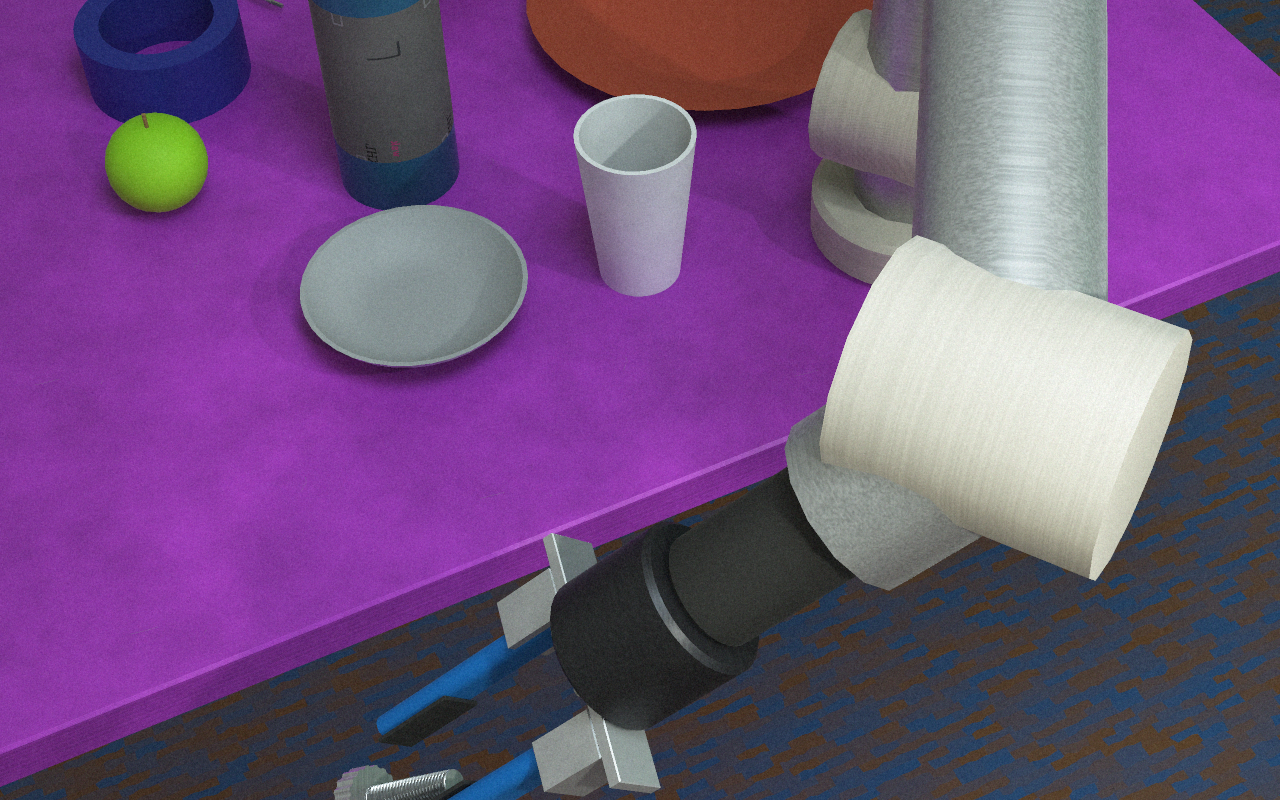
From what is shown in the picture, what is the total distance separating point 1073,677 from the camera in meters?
1.974

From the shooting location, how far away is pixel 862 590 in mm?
2053

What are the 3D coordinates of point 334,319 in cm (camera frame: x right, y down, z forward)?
(-18.1, -4.8, 116.0)

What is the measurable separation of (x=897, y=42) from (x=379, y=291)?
1.123ft

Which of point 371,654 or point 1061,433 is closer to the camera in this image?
point 1061,433

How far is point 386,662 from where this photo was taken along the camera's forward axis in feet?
6.591

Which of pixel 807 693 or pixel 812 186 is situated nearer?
pixel 812 186

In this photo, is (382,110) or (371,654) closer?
(382,110)

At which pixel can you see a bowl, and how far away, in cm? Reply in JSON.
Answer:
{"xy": [413, 286], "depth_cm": 118.6}

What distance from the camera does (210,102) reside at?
1.298m

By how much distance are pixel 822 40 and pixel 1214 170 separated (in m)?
0.273

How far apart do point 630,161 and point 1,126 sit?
0.441m

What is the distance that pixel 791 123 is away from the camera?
1.283m

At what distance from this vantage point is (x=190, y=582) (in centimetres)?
104.7

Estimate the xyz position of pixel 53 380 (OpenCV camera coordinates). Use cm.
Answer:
(-34.3, -1.1, 114.8)

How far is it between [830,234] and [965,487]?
1.804 ft

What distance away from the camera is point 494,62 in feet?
4.377

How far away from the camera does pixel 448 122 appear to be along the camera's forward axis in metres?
1.219
